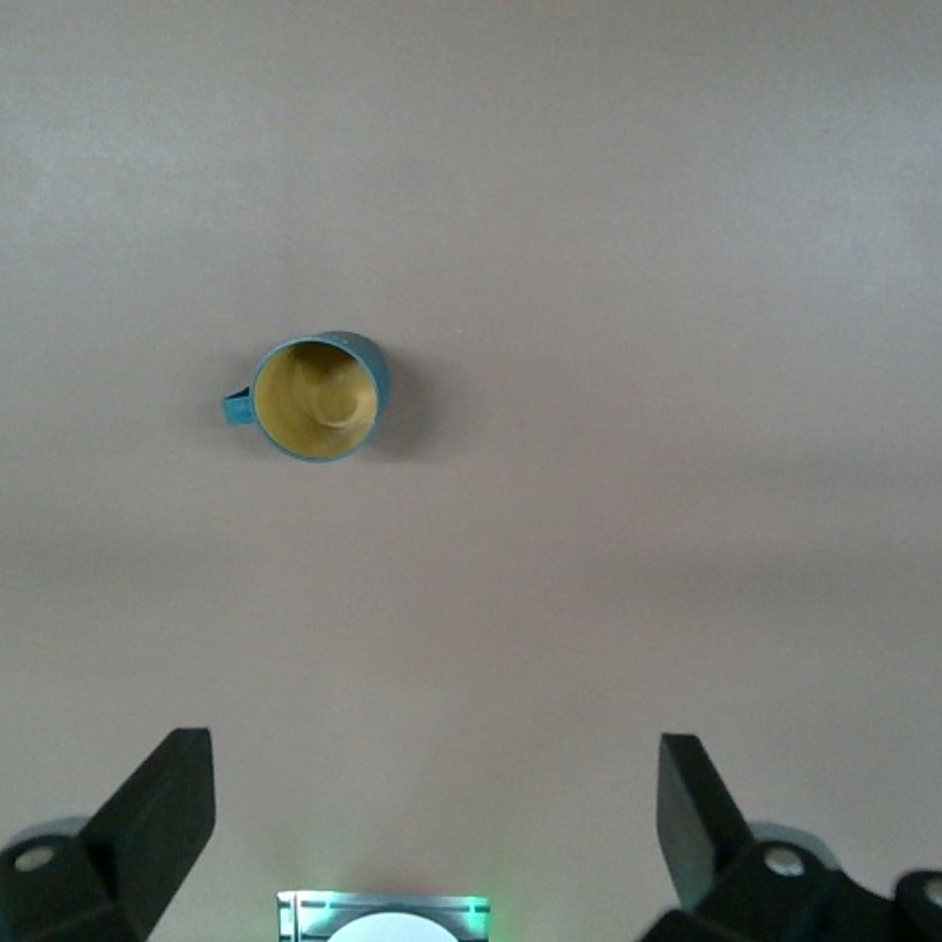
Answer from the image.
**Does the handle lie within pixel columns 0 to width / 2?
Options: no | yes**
yes

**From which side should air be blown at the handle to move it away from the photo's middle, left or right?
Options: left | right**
right

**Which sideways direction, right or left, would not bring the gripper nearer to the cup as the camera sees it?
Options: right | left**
right

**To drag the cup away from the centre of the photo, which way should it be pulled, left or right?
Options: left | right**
left

